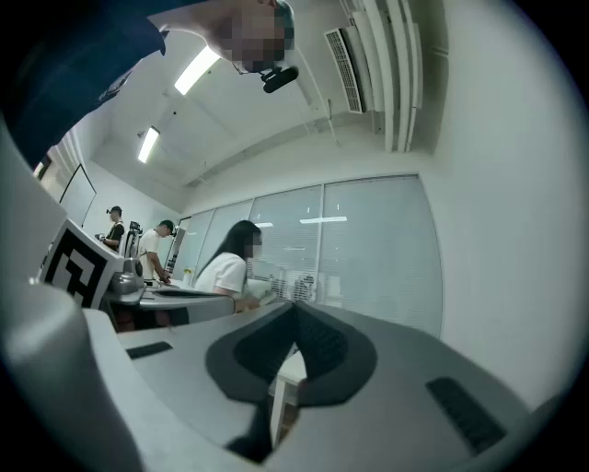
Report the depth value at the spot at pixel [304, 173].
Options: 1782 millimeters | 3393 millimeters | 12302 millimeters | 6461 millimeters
1782 millimeters
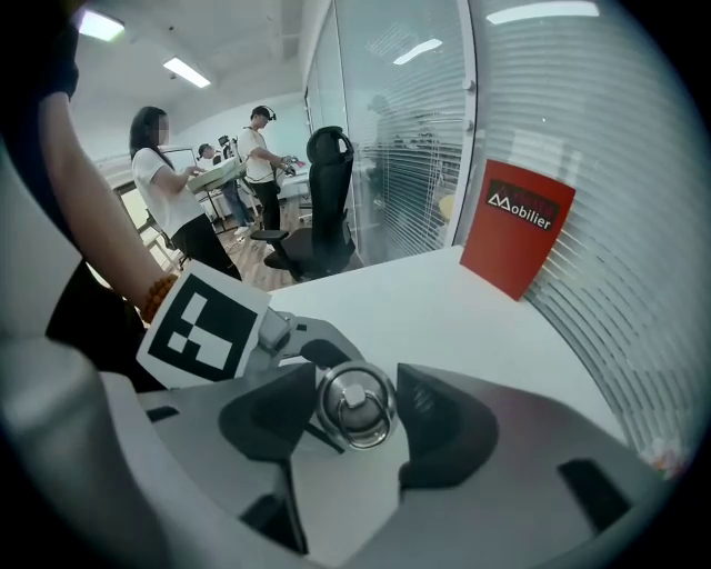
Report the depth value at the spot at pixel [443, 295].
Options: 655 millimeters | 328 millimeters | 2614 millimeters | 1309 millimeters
328 millimeters
